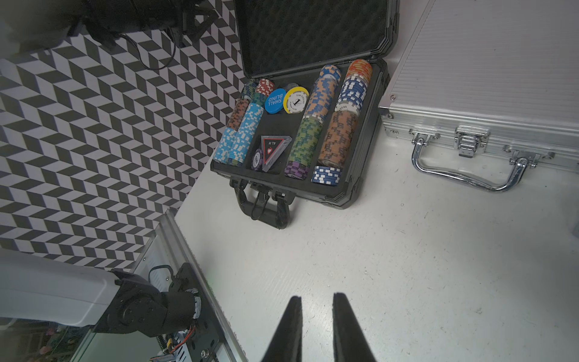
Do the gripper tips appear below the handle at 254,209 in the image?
yes
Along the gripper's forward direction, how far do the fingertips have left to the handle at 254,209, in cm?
22.7 centimeters
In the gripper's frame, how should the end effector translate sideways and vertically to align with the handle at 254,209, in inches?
left 3.0 inches; down 3.9 inches
